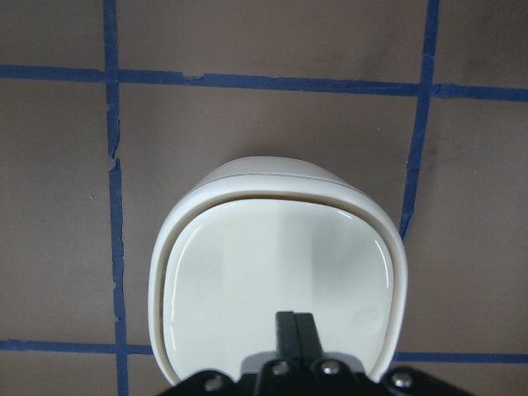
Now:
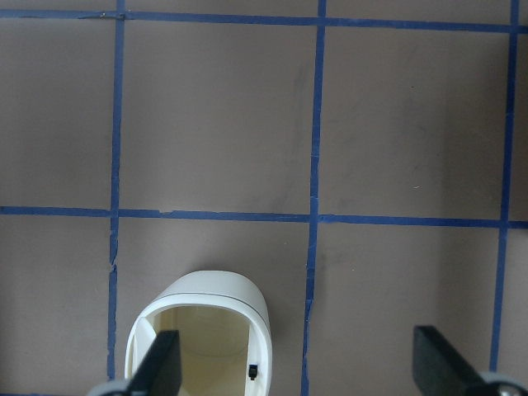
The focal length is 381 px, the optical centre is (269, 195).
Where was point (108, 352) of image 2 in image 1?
[114, 285]
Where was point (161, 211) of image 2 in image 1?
[185, 74]
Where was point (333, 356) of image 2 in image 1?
[433, 293]
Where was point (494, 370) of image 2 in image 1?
out of view
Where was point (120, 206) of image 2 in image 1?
[121, 65]
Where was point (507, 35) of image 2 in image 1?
out of view
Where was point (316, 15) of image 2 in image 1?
out of view
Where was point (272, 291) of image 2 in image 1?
hidden
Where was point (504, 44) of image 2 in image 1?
out of view
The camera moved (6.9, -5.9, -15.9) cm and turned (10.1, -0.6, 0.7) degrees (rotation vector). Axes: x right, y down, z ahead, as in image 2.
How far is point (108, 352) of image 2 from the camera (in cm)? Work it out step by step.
In image 1: (114, 285)
Lens distortion: small
Corrected for the turn = (114, 285) rotated by (-10.1, 0.6, -0.7) degrees = (111, 361)
Parallax in y = 361 - 352 = 9 px, too small to triangulate
Depth: about 47.3 cm
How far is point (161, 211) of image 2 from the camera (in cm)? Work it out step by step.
In image 1: (185, 74)
Lens distortion: small
Corrected for the turn = (185, 74) rotated by (-10.1, 0.6, -0.7) degrees = (191, 146)
Parallax in y = 146 - 211 = -65 px
Pixels from centre = 146 - 195 = -49 px
Depth = (focal length * move down - pixels from centre * move ahead) / parallax = (381 * (-5.9) - (-49) * (-15.9)) / (-65) = (-2247.9 - 779.1) / (-65) = -3027 / (-65) = 46.6 cm
